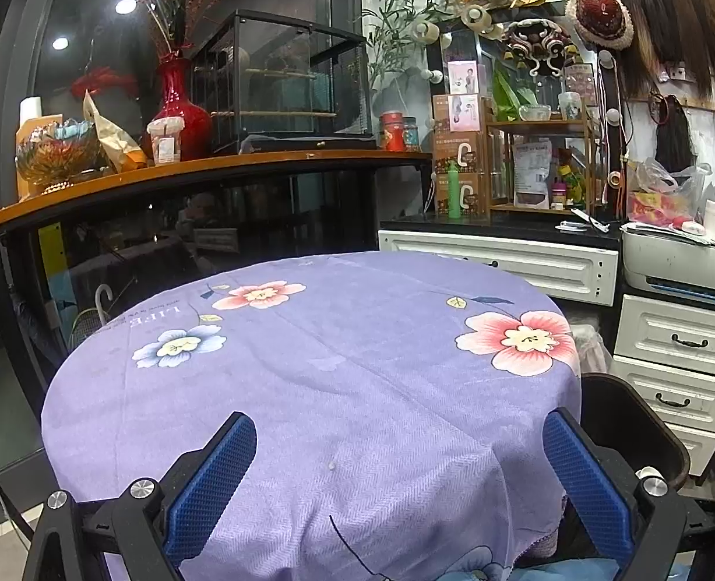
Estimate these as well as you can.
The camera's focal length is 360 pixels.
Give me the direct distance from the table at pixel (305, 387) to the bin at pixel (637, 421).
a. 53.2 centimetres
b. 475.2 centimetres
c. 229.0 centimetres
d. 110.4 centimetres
a
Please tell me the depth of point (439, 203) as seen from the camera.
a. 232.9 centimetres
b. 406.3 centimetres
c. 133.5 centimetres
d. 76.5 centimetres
c
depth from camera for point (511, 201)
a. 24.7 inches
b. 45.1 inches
b
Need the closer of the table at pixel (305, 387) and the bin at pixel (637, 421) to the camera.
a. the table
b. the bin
a
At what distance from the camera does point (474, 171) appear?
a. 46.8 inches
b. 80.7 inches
a
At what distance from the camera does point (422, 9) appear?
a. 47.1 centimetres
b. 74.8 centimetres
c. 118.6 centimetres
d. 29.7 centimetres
c
